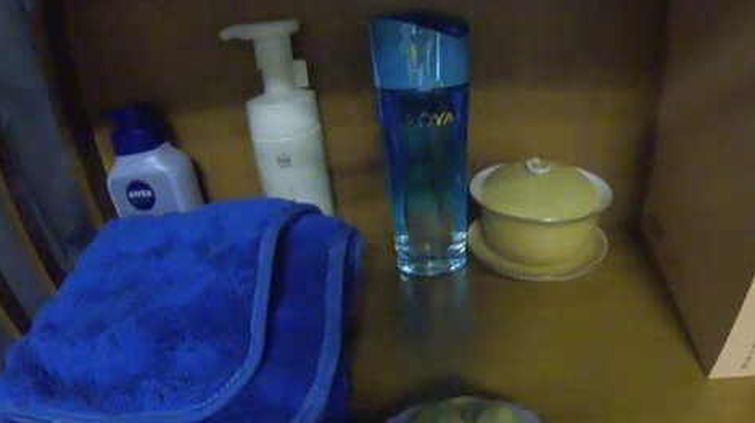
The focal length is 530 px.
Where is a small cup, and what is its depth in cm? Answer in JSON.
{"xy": [544, 198], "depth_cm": 28.6}
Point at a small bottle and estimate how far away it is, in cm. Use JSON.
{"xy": [152, 182], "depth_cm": 30.2}
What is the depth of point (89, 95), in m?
0.293
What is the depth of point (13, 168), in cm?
24.0
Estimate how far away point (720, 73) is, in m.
0.222
